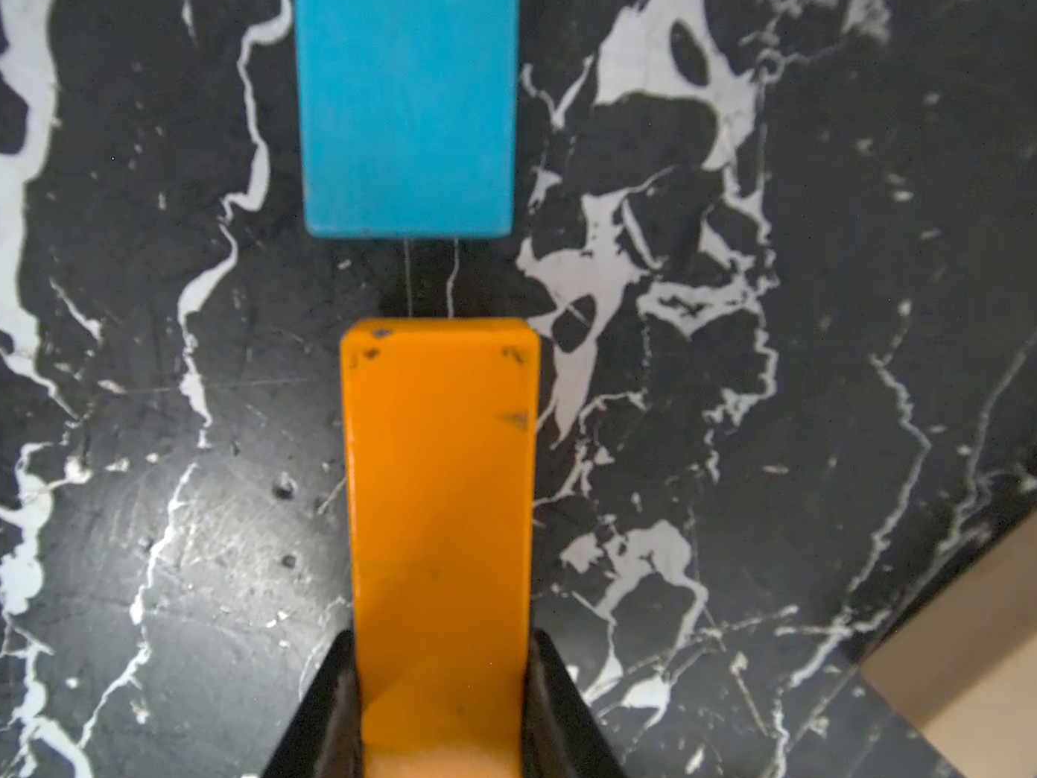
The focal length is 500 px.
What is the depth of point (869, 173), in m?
0.085
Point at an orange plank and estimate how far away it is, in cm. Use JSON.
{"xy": [440, 380], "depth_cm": 6.6}
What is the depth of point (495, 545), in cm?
7.2
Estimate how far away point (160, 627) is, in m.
0.101
